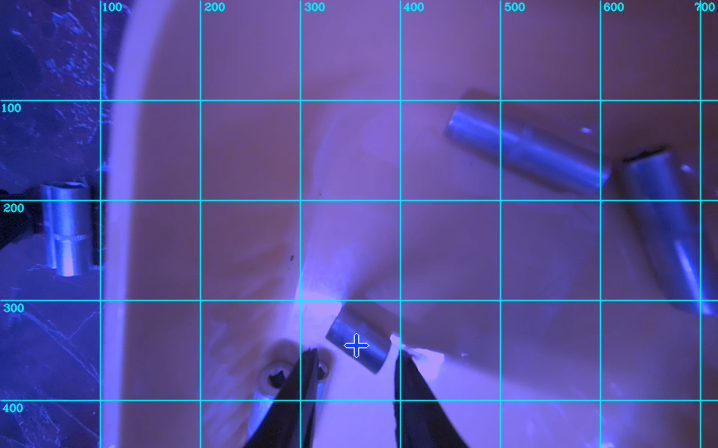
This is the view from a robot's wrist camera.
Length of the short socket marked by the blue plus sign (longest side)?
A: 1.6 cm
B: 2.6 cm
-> B
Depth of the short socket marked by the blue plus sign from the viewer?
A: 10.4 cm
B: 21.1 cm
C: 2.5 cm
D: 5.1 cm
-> A
